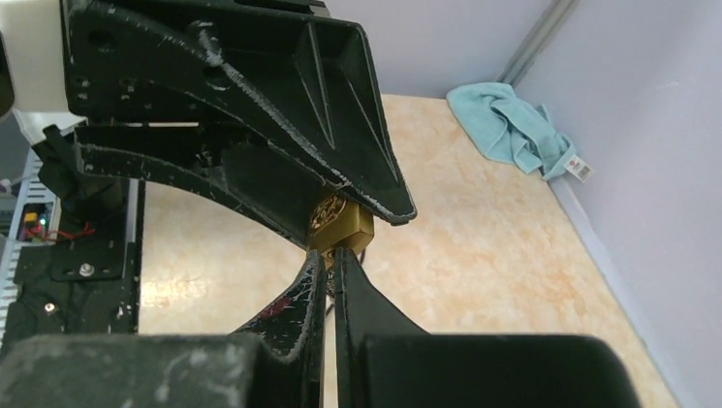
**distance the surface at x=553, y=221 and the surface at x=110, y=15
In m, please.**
About 0.777 meters apart.

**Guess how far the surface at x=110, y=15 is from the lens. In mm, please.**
Roughly 113 millimeters from the viewpoint.

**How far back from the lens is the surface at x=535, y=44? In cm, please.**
The surface at x=535, y=44 sits about 86.0 centimeters away.

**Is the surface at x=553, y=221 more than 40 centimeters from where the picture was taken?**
yes

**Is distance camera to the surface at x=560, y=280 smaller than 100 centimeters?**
yes

